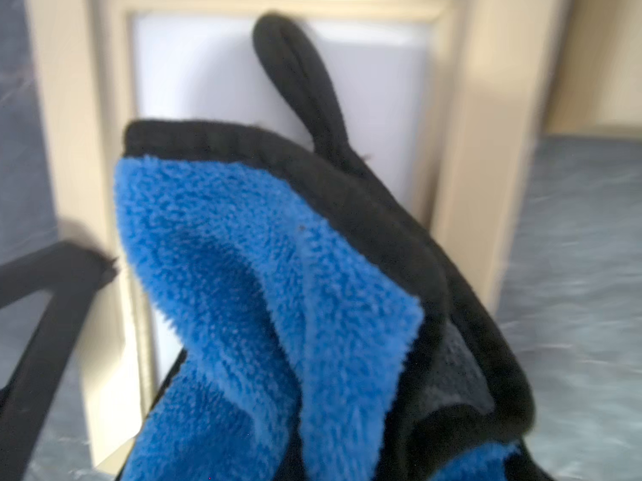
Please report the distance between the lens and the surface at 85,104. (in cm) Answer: 9.7 cm.
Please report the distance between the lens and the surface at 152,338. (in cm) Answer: 12.5 cm.
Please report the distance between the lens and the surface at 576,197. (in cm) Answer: 8.4 cm.
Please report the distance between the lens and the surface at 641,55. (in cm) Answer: 6.9 cm.
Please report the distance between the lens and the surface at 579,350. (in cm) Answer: 9.5 cm.
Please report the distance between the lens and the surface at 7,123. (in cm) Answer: 12.5 cm.
